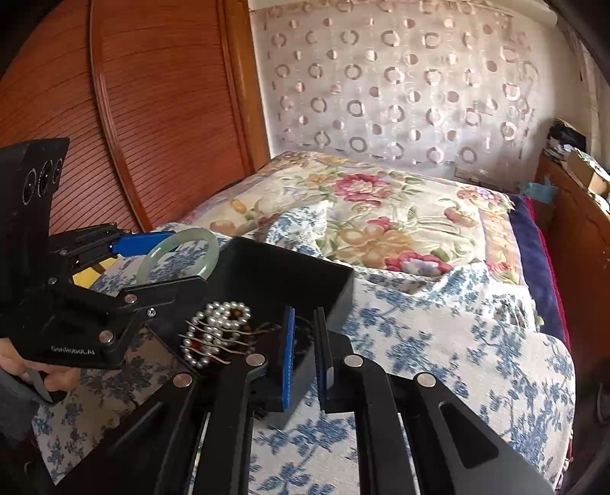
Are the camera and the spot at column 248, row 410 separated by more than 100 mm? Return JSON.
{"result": false}

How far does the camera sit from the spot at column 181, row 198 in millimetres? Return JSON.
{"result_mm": 944}

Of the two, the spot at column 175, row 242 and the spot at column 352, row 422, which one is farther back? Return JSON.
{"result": "spot at column 175, row 242"}

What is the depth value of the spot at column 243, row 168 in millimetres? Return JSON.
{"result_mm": 1265}

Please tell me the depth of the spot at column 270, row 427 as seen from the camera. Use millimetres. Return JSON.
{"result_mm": 143}

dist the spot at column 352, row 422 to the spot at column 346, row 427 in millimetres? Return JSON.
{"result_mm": 5}

